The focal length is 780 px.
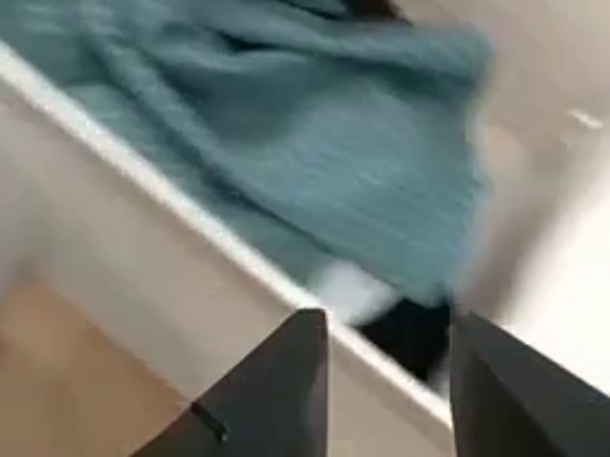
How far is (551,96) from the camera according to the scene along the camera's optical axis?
445 mm

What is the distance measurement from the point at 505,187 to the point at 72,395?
0.27m

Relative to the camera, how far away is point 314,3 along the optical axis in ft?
1.17

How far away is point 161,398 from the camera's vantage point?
0.37 metres

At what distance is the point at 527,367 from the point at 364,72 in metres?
0.26

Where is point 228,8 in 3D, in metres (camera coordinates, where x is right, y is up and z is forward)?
(-0.032, 0.093, 0.328)

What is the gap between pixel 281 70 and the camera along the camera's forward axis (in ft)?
1.04

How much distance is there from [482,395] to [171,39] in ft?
0.84

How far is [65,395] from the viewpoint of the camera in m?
0.36

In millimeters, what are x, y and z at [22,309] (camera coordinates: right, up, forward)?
(-135, -39, 373)

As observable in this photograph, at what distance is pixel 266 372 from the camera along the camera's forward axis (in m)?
0.09

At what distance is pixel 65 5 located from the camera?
31.1 centimetres

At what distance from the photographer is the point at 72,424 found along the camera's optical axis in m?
0.36

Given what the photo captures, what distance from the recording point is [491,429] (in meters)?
0.09

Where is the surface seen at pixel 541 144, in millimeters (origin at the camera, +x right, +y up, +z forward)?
(143, 51, 466)

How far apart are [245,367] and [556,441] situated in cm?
3.4
